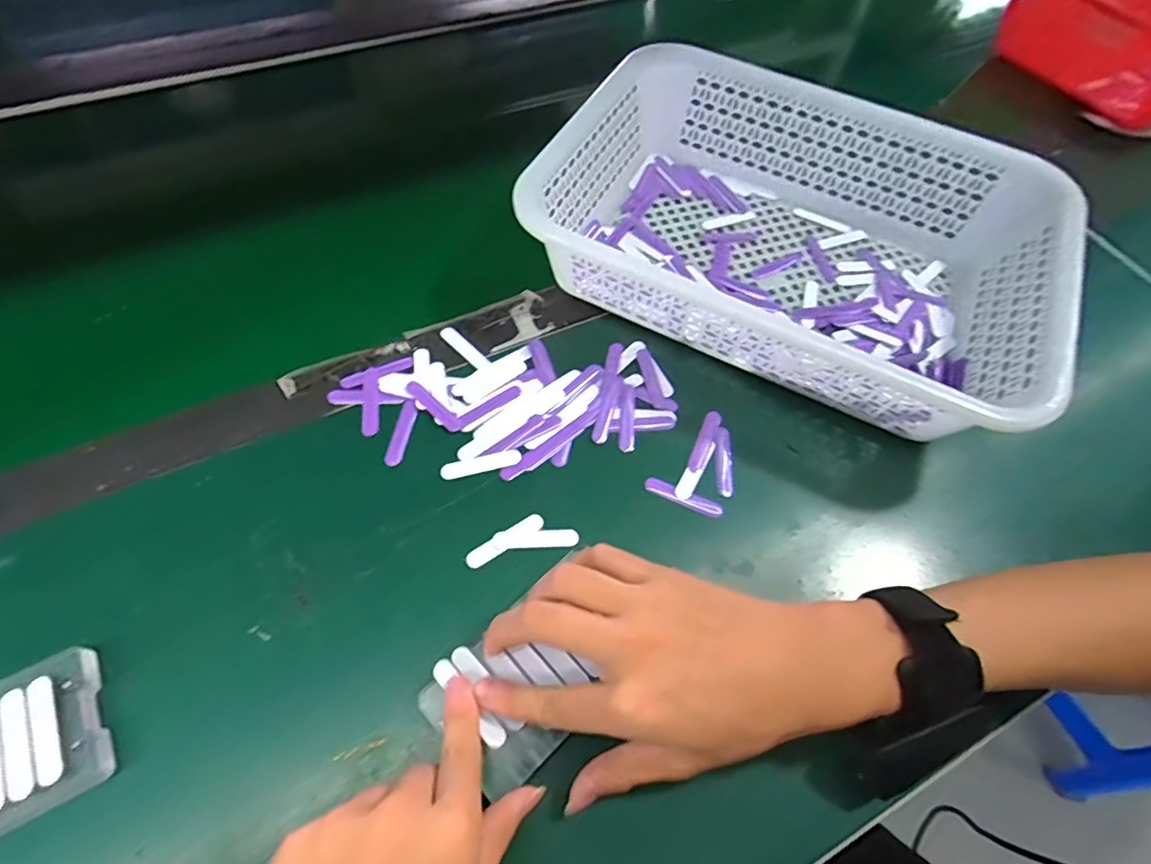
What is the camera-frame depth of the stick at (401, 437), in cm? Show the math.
Edge pixels: (413, 400), (390, 467)
Real size parallel to the image plane ≈ 4.7 cm
Size in the image = √((413 − 390)² + (467 − 400)²) = 71 px
Focal length ≈ 570 px
Depth = focal length × real size / size in the image = 570 × 4.7 / 71 = 37.7 cm
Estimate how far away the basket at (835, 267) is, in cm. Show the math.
Edge pixels: (518, 178), (1077, 360)
Real size parallel to the image plane ≈ 44.4 cm
Size in the image = √((1077 − 518)² + (360 − 178)²) = 588 px
Depth = focal length × real size / size in the image = 570 × 44.4 / 588 = 43.0 cm
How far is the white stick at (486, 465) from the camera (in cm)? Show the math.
Edge pixels: (439, 473), (521, 455)
Real size parallel to the image plane ≈ 5.5 cm
Size in the image = √((521 − 439)² + (473 − 455)²) = 84 px
Depth = focal length × real size / size in the image = 570 × 5.5 / 84 = 37.3 cm
